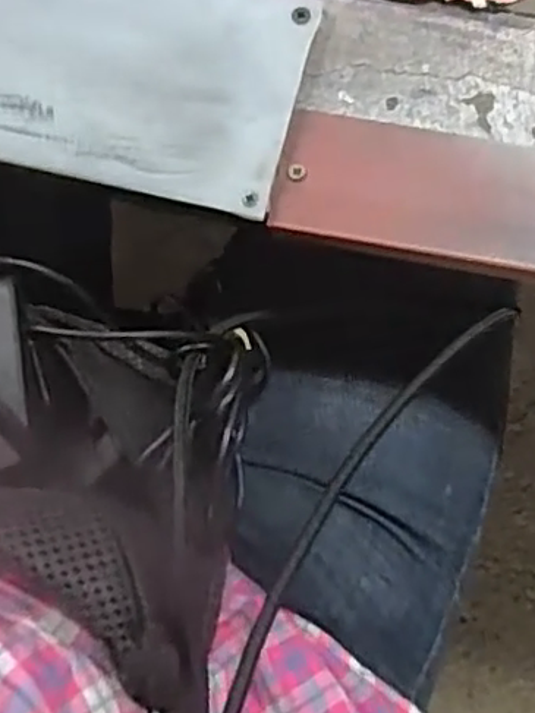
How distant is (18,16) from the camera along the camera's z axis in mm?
338

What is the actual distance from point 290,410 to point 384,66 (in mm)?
175

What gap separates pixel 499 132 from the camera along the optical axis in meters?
0.315

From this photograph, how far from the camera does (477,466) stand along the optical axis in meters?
0.430

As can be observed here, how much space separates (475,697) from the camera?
92.8cm

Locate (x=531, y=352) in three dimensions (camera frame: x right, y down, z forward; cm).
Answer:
(29.3, -0.5, 89.3)

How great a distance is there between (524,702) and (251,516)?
25.50 inches

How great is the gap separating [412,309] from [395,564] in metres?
0.119

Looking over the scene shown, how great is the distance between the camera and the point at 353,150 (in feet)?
1.056

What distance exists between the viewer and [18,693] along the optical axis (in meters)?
0.272

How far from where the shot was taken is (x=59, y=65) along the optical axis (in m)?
0.334

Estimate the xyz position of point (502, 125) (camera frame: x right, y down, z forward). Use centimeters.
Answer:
(9.5, -9.4, 31.5)

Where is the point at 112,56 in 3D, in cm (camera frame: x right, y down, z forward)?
(-6.3, -12.3, 33.2)

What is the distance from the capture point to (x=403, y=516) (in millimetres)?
411

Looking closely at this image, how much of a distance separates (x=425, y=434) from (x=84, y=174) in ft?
0.656

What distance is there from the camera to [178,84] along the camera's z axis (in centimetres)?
32.7
